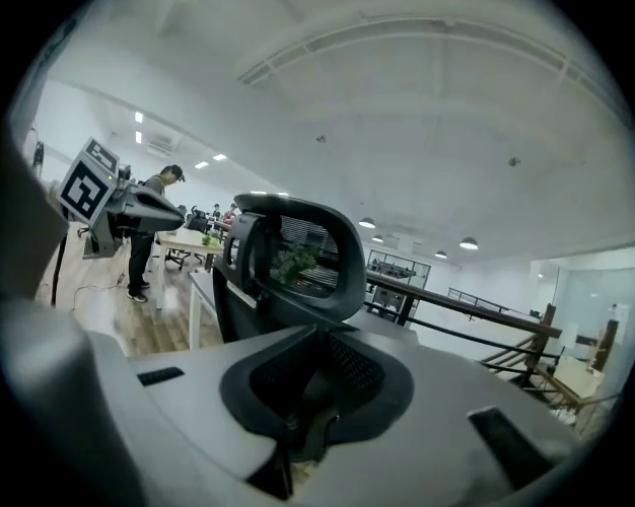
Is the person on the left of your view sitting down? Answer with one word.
No
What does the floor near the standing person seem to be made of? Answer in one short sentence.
It seems to be made of wood or wood-look planks.
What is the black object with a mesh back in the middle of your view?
An office chair
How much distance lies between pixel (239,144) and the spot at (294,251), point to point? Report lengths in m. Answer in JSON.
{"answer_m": 3.06}
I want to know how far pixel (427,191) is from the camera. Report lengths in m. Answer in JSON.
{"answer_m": 2.89}
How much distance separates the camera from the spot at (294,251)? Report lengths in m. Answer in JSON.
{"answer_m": 0.24}
